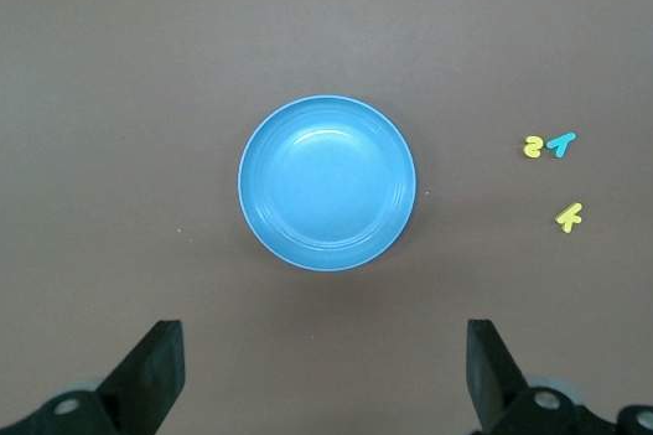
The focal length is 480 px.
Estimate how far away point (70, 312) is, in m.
0.568
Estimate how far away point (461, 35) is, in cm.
54.9
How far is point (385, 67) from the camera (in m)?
0.551
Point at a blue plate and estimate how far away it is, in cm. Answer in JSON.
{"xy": [326, 177], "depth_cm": 55.2}
